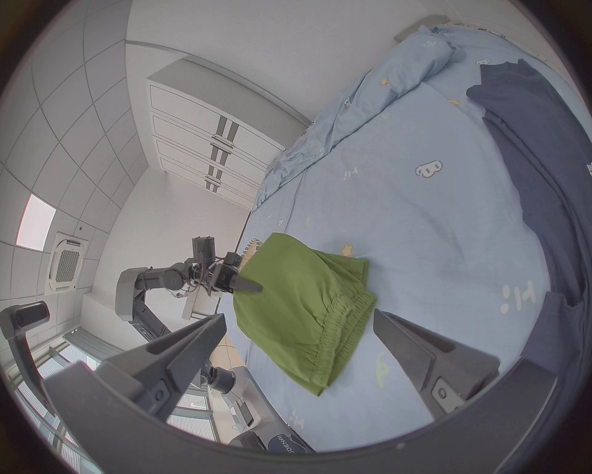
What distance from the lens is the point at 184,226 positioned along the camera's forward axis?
3.030 m

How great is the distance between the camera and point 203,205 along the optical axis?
328.1 centimetres

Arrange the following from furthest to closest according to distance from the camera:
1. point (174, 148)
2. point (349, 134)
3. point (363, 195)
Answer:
point (174, 148) → point (349, 134) → point (363, 195)

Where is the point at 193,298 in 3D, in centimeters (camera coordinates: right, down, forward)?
(-205.8, 124.4, 279.1)

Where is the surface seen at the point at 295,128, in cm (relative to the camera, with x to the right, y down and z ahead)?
(0.9, -110.6, 143.5)

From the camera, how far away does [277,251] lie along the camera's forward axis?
0.320 meters

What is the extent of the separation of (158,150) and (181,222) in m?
1.796

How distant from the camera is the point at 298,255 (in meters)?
0.288

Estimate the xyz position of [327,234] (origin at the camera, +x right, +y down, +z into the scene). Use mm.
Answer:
(87, -8, 419)

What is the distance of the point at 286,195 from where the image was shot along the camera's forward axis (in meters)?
0.846

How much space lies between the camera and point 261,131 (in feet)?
3.988

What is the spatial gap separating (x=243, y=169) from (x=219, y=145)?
387 mm

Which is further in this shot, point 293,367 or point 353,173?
point 353,173

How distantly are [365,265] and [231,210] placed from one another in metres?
3.558

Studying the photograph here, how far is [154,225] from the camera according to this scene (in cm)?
271.9

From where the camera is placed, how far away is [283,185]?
0.961 meters

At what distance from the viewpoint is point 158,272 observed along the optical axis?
1.034 feet

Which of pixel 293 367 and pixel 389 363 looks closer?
pixel 389 363

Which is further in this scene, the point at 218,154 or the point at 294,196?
the point at 218,154

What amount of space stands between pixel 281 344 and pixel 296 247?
0.575 ft

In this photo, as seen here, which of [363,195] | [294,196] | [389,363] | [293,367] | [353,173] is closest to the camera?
[389,363]

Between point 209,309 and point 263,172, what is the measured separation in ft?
10.038

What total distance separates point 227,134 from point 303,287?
62.95 inches
